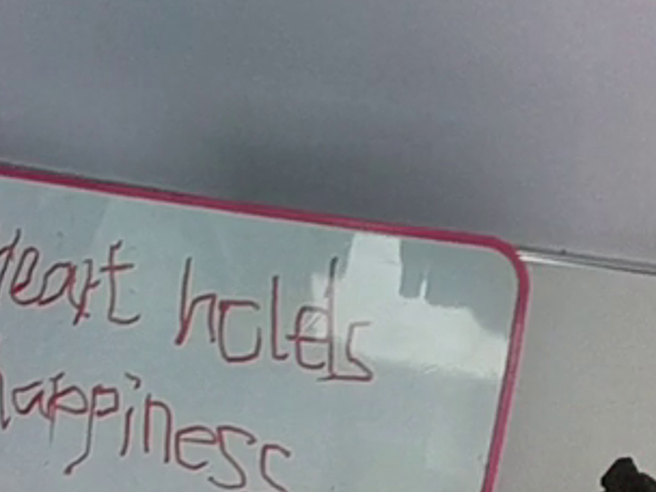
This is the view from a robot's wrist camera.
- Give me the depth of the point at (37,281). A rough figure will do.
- 43cm
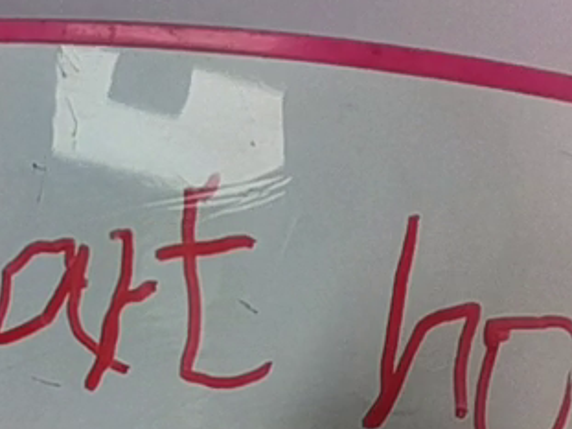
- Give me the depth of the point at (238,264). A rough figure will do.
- 14cm
